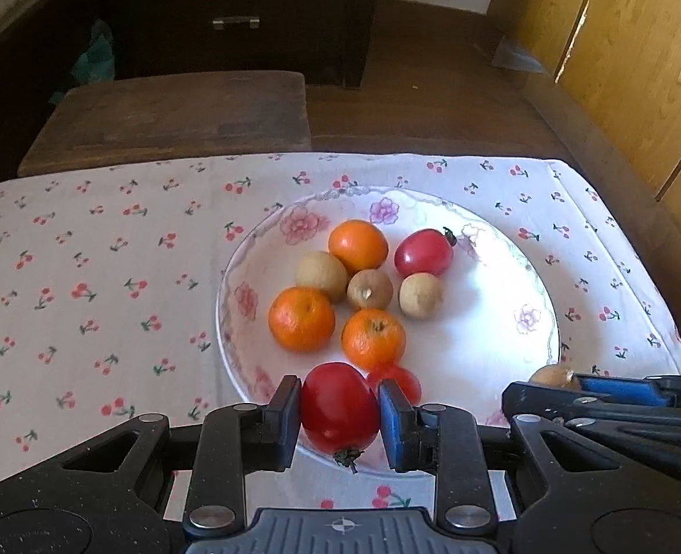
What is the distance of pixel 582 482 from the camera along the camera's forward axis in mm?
63

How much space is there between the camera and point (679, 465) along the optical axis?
6.2 cm

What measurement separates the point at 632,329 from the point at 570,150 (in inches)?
30.45

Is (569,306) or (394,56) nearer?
(569,306)

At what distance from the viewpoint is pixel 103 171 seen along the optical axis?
0.317 meters

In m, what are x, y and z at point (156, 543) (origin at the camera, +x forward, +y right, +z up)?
(0.051, -0.027, -0.039)

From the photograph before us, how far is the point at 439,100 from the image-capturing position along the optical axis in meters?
0.950

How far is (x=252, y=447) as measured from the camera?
0.327 feet

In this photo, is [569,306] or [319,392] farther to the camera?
[569,306]

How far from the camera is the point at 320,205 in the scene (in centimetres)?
27.2

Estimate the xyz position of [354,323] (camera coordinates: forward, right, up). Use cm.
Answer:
(22.1, 0.7, -2.3)

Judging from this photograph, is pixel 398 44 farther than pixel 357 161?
Yes

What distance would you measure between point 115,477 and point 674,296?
2.746 feet

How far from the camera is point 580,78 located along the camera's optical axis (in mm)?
796

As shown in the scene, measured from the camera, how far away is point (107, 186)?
0.308 meters

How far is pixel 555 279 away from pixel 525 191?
0.097m

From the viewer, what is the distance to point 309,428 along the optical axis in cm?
13.6

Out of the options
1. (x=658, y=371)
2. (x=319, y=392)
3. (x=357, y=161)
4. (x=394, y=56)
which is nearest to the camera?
(x=319, y=392)

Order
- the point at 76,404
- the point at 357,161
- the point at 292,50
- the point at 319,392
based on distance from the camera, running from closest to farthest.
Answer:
the point at 319,392 < the point at 76,404 < the point at 357,161 < the point at 292,50

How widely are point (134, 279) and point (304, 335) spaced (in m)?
0.124

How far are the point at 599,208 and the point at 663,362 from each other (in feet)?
0.531

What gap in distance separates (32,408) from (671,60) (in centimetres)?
95.4

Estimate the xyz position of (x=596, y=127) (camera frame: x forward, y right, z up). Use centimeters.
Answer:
(77.5, 54.7, 32.4)
